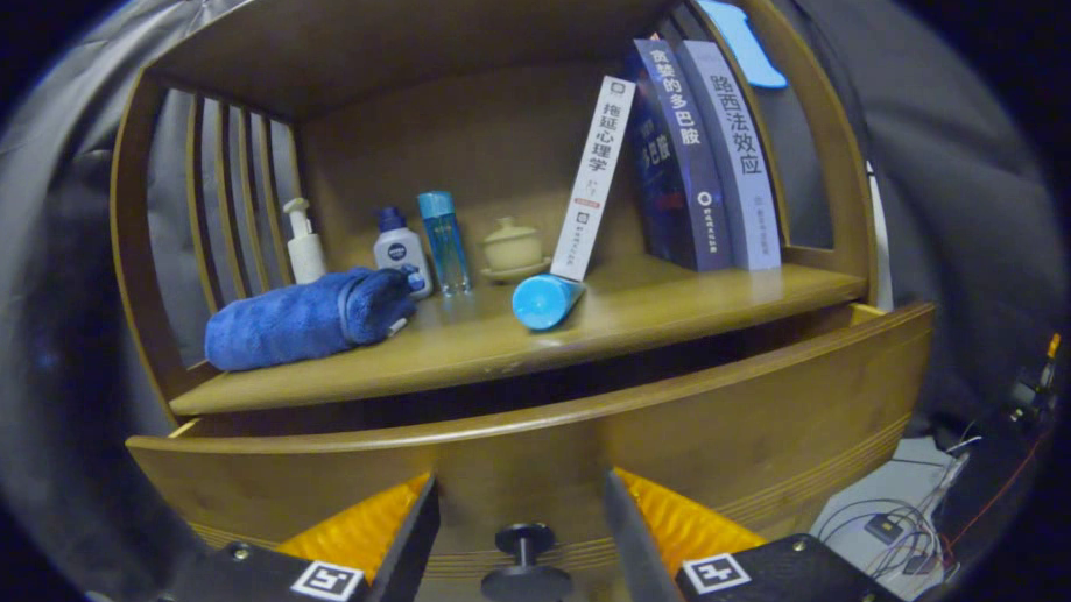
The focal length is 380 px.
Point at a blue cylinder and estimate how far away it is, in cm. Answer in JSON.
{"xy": [545, 299], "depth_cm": 20.9}
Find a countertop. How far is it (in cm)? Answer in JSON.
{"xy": [676, 313], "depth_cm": 20.0}
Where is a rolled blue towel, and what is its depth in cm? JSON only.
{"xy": [308, 319], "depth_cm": 24.3}
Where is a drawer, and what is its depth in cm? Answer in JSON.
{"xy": [700, 424], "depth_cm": 13.9}
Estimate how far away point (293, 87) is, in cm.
32.1
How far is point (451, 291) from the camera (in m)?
0.45
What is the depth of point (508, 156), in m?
0.47
